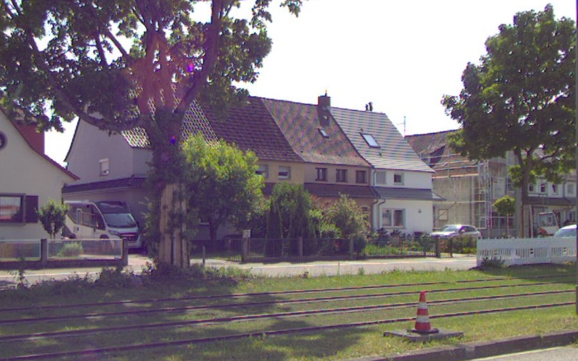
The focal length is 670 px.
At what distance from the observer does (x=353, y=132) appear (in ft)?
171

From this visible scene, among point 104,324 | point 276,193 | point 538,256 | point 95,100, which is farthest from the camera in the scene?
point 276,193

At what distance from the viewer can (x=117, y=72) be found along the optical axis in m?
16.9

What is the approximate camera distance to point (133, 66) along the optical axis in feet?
55.9

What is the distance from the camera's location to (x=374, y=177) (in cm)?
4999

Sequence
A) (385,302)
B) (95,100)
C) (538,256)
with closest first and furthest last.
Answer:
(385,302), (95,100), (538,256)

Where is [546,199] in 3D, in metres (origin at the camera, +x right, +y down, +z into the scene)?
(22.05, 1.79, 64.77)

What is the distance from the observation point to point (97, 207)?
3361 centimetres

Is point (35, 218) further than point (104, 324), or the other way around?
point (35, 218)

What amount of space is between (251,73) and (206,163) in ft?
49.0

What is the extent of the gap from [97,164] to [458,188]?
31215mm

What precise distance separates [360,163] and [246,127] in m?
9.26

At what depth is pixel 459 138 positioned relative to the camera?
1173 inches

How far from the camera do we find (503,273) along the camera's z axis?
836 inches

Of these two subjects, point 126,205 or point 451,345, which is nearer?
point 451,345

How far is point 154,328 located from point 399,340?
333 centimetres

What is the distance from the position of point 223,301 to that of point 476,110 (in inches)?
697

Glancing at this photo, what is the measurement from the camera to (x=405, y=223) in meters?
51.9

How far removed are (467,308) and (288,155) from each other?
106 ft

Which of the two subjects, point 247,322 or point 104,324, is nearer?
point 104,324

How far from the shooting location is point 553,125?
2829 cm

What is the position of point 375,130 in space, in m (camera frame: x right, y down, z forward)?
(6.36, -3.65, 54.33)

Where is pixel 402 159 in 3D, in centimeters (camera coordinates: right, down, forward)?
(809, -141, 5241)
